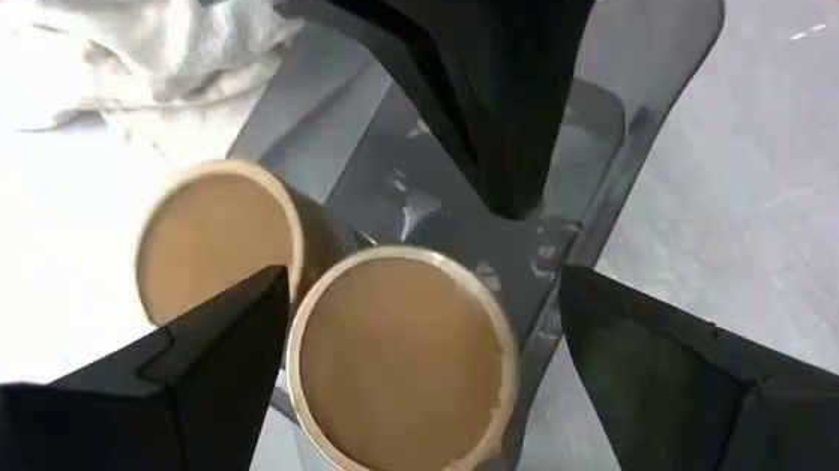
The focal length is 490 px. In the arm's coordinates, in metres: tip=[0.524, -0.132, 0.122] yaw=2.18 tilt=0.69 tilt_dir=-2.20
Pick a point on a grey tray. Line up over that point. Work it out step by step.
Grey tray: pixel (650, 66)
Where the gripper would land: (436, 294)
Gap right in the picture ≈ 0.090 m
Gap up in the picture ≈ 0.119 m
Picture right, in the arm's axes = (cos(yaw), sin(yaw)) = (cos(2.18), sin(2.18)) = (-0.572, 0.820)
Picture up, in the arm's axes = (-sin(yaw), cos(yaw)) = (-0.820, -0.572)
Move = gap right × picture right + gap up × picture up = 0.090 × (-0.572, 0.820) + 0.119 × (-0.820, -0.572) = (-0.149, 0.006) m
Goal = tip + move = (0.524, -0.132) + (-0.149, 0.006) = (0.375, -0.126) m
Length of the move = √((-0.149)² + 0.006²) = 0.149 m
Lined up to begin with (within 0.02 m)? 0.149 ≥ 0.02, so no
